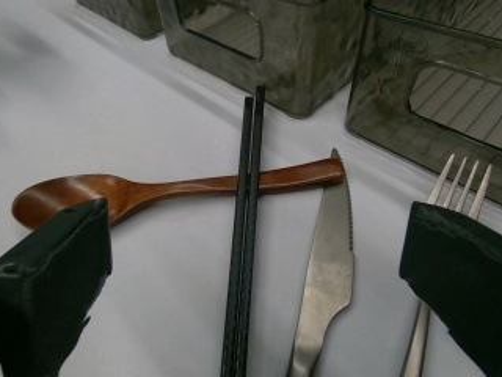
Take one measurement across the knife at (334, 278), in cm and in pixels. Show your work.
Physical size ≈ 2.0 cm
Edges: (308, 274), (352, 282)
Size in the image = √((352 - 308)² + (282 - 274)²) = 45 px
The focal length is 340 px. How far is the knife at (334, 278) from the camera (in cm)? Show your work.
Depth = focal length · physical size / size in the image = 340 · 2.0 / 45 = 15.1 cm
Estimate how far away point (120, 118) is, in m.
0.252
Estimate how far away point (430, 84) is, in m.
0.231
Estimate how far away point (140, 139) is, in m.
0.235
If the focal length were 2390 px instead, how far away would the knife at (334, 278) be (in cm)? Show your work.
Depth = focal length · physical size / size in the image = 2390 · 2.0 / 45 = 106.2 cm
